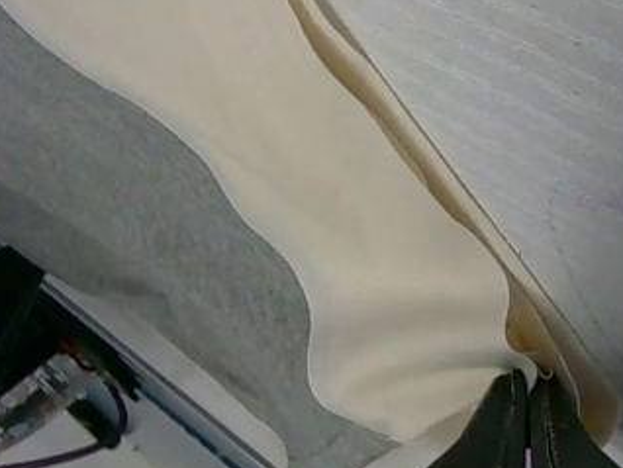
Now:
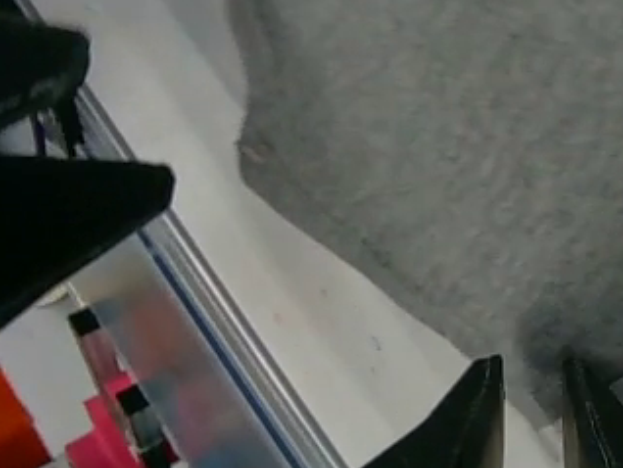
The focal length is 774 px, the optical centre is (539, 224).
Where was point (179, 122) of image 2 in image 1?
[181, 354]
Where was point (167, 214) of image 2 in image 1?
[214, 422]
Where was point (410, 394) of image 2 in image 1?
out of view
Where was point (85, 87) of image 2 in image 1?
[122, 345]
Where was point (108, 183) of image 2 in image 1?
moved
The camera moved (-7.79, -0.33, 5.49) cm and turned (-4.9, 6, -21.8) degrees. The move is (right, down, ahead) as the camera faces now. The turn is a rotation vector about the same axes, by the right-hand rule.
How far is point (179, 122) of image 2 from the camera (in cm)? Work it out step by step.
Match in image 1: (181, 354)
Lens distortion: small
Without the rotation = (181, 354) rotated by (4.9, -6, 21.8) degrees = (68, 129)
Shift in x = 68 - 179 = -111 px
Pixels from centre = 68 - 539 = -471 px
Depth = (focal length * move right - pixels from centre * move ahead) / shift = (774 * (-7.79) - (-471) * 5.49) / (-111) = (-6029.46 - (-2585.79)) / (-111) = -3443.67 / (-111) = 31.0 cm
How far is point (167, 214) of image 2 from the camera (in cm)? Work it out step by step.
Match in image 1: (214, 422)
Lens distortion: small
Without the rotation = (214, 422) rotated by (4.9, -6, 21.8) degrees = (79, 208)
Shift in x = 79 - 167 = -88 px
Pixels from centre = 79 - 539 = -460 px
Depth = (focal length * move right - pixels from centre * move ahead) / shift = (774 * (-7.79) - (-460) * 5.49) / (-88) = (-6029.46 - (-2525.4)) / (-88) = -3504.06 / (-88) = 39.8 cm
